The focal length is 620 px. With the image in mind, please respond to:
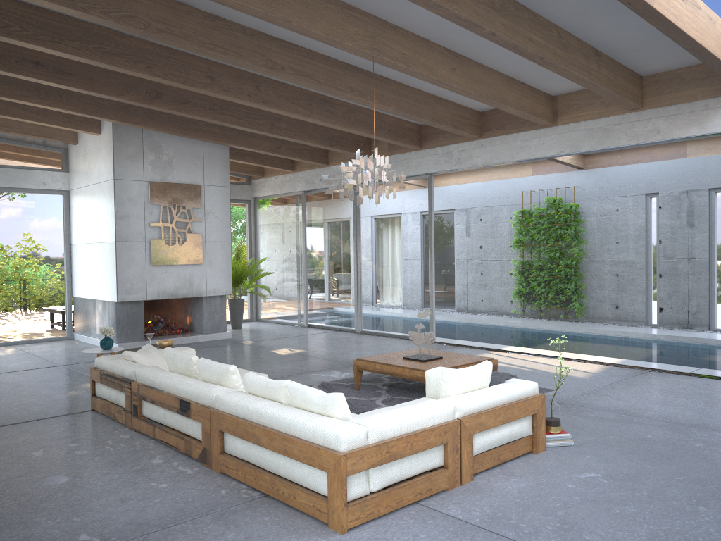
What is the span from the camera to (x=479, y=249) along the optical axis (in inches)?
572

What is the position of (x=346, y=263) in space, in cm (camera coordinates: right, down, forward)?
(-27, -13, 1173)

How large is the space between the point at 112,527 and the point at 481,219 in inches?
475

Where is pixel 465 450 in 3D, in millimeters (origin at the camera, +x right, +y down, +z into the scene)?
(662, 1138, 3950)

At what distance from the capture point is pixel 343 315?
465 inches

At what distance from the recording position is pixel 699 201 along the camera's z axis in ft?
36.0

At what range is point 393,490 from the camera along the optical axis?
3516 millimetres

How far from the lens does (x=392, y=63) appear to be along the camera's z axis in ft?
20.6

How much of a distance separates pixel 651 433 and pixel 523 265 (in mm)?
8683

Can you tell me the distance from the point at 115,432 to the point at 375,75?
503 centimetres

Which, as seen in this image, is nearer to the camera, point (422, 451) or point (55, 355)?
point (422, 451)

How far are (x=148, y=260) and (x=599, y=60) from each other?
7.17 metres

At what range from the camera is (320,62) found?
7.12m

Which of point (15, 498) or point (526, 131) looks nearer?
point (15, 498)

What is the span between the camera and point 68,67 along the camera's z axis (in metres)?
7.52

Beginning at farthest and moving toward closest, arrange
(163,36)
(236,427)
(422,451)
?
(163,36) → (236,427) → (422,451)

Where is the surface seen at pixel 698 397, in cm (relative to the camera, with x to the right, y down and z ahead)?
(332, 125, 614)

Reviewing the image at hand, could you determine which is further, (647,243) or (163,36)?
(647,243)

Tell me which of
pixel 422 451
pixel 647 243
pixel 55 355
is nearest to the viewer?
pixel 422 451

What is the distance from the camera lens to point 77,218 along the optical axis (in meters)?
11.0

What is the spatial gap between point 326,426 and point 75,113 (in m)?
7.21

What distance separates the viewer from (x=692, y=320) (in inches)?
438

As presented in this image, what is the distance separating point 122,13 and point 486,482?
4.96 metres
